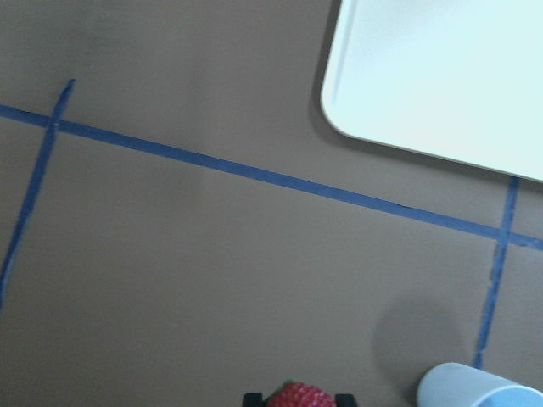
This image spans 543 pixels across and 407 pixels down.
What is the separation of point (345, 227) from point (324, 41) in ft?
0.544

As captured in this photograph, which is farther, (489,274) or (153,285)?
(489,274)

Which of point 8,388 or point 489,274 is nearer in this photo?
point 8,388

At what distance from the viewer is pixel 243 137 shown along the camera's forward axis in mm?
338

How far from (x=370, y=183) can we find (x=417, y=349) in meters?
0.148

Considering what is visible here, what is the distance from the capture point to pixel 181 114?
33.4 centimetres

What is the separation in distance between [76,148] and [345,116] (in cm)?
22.8

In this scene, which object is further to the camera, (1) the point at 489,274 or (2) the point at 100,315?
(1) the point at 489,274

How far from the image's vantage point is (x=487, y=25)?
1.197ft

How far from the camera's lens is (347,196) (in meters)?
0.342

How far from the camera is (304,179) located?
34.0cm

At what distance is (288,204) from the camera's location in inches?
13.28

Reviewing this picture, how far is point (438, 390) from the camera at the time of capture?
0.995 ft

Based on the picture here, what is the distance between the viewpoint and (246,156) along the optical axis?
337mm

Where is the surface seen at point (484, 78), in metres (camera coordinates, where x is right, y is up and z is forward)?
(0.194, 0.117, 0.360)

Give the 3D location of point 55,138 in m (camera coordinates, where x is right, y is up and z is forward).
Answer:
(-0.177, 0.055, 0.322)

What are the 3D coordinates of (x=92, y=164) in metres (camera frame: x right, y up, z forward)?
(-0.147, 0.034, 0.324)

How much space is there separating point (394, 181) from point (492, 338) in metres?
0.162

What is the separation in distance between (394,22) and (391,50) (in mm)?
27

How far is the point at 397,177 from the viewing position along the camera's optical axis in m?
0.347

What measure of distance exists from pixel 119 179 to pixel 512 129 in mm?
350
